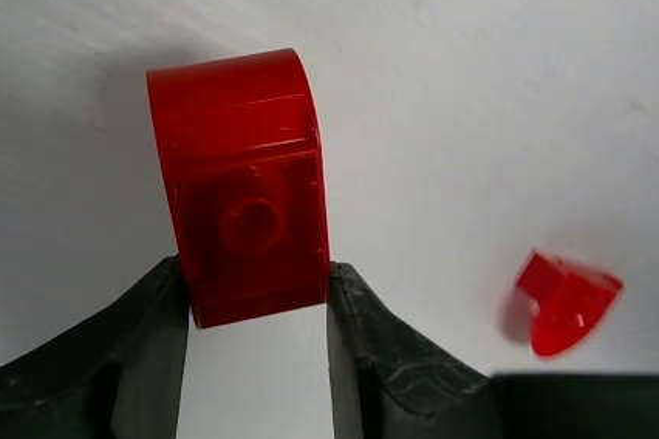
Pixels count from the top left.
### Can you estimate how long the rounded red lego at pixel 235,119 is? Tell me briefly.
close to 5.6 cm

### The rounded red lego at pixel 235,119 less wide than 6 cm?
Yes

